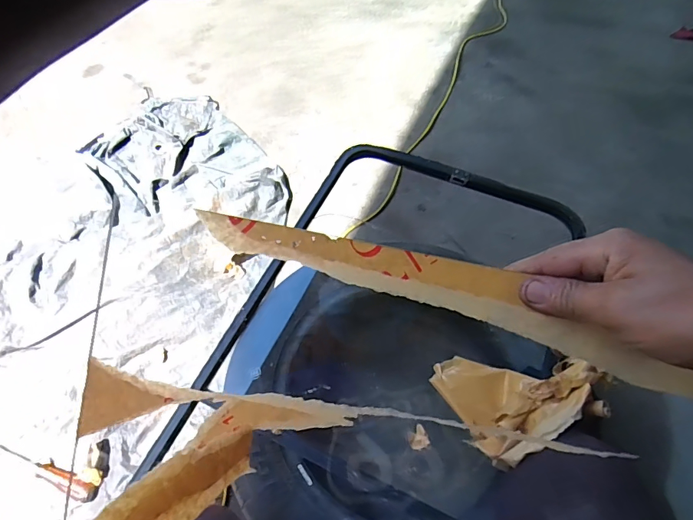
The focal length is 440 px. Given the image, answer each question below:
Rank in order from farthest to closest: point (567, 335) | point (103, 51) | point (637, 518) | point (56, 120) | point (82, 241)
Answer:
point (103, 51) > point (56, 120) > point (82, 241) > point (637, 518) > point (567, 335)

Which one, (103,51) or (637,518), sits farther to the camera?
(103,51)

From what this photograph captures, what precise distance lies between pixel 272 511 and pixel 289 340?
0.230m

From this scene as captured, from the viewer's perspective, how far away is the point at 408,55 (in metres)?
1.416

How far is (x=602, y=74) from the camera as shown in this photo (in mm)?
1353

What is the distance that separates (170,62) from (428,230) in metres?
0.993

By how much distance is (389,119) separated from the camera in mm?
1220

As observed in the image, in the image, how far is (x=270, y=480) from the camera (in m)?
0.572

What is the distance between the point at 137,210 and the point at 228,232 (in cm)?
82.1

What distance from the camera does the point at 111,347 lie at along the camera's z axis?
31.24 inches

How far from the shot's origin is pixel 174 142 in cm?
115.0

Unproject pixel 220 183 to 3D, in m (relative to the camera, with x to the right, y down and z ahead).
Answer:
(-0.313, -0.189, 1.070)

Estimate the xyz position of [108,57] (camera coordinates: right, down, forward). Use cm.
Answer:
(-77.3, -65.7, 138.9)

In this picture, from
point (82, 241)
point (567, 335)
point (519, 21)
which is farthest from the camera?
point (519, 21)

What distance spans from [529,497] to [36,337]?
2.881 ft

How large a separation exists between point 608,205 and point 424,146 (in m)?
0.460

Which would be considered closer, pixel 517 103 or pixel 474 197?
pixel 474 197

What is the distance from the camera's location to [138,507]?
0.613 feet

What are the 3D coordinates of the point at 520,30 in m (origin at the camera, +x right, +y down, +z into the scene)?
(0.626, -0.828, 1.609)

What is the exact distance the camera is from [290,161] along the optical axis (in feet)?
3.703

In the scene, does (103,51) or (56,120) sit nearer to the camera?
(56,120)

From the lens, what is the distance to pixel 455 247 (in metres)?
1.010

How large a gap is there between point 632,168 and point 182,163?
45.14 inches
